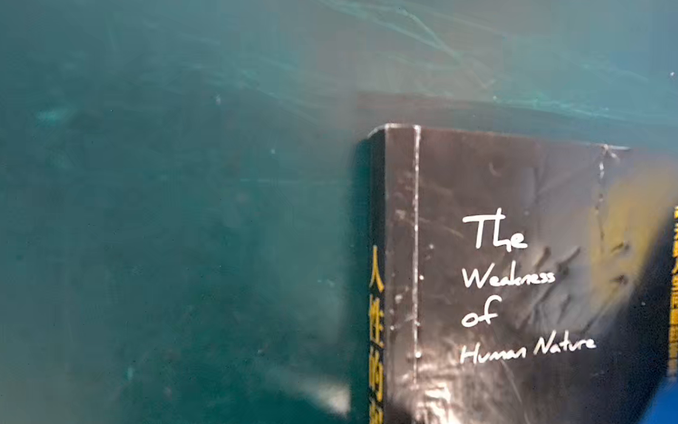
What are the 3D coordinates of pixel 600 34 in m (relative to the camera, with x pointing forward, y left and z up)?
(0.107, -0.077, 0.049)

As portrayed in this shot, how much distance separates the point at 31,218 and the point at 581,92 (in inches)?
5.13

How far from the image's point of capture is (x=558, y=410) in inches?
3.94

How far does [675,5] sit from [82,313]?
176 mm

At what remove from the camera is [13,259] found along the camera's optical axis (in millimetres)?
84

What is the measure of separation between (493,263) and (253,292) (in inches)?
2.14

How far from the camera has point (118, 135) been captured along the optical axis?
87 mm

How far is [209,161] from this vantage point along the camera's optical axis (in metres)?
0.090

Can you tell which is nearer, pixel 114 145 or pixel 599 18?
pixel 114 145

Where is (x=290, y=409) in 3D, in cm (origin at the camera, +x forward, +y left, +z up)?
(9.6, 1.0, -4.2)

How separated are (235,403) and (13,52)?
0.242 feet

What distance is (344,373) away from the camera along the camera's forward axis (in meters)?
0.098

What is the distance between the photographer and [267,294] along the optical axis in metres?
0.093

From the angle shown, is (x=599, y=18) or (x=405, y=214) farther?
(x=599, y=18)

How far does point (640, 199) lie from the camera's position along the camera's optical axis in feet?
0.323

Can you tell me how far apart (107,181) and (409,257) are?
0.198 feet

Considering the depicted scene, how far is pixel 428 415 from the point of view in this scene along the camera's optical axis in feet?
0.294

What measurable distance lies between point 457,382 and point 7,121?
3.92 inches

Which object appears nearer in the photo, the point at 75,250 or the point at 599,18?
the point at 75,250

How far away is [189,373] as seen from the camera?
9.1 cm

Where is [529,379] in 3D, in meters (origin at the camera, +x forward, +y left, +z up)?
(0.097, -0.049, -0.040)
